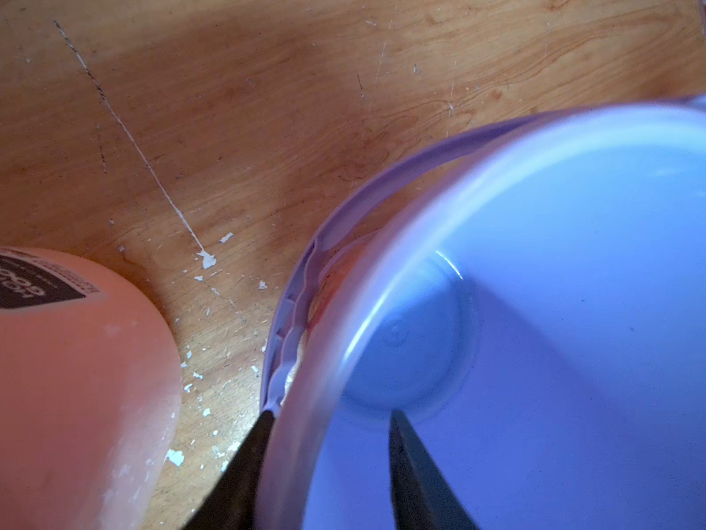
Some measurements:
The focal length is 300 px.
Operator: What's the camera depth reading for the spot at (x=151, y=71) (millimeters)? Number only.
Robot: 194
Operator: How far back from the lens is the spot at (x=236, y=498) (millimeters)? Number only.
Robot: 63
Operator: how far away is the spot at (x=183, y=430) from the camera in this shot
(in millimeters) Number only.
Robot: 217
